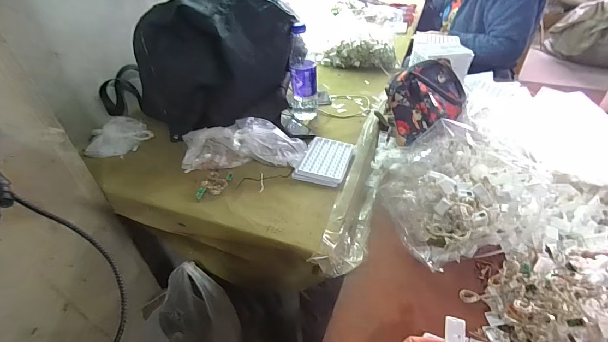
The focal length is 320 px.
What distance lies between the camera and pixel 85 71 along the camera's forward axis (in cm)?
79.8

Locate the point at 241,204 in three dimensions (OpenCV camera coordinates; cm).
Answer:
(-11.5, 6.2, 58.7)

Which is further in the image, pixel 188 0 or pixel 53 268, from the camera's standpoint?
pixel 188 0

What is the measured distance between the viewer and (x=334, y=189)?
0.614 meters

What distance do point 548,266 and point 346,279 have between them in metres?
0.294

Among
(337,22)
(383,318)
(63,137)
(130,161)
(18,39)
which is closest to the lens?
(383,318)

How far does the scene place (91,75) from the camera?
0.816 metres

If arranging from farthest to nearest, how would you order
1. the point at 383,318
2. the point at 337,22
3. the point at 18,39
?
the point at 337,22, the point at 18,39, the point at 383,318

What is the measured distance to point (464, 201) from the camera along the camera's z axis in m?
0.531

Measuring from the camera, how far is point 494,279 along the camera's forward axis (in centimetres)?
47.6

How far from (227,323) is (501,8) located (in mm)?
1316

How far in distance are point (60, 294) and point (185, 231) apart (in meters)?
0.259

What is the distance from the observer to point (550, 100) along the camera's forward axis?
80.5 cm

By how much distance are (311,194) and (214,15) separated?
0.429 meters

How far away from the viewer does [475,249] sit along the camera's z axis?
526mm

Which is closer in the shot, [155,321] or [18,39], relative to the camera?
[18,39]

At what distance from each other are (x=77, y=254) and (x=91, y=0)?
62.2 cm

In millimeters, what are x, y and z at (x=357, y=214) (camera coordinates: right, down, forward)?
(103, 85, 617)

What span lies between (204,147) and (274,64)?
250 mm

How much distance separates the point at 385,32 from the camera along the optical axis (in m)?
1.084

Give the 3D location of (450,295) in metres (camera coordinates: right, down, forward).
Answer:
(0.222, 0.188, 0.482)

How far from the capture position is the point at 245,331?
841 millimetres
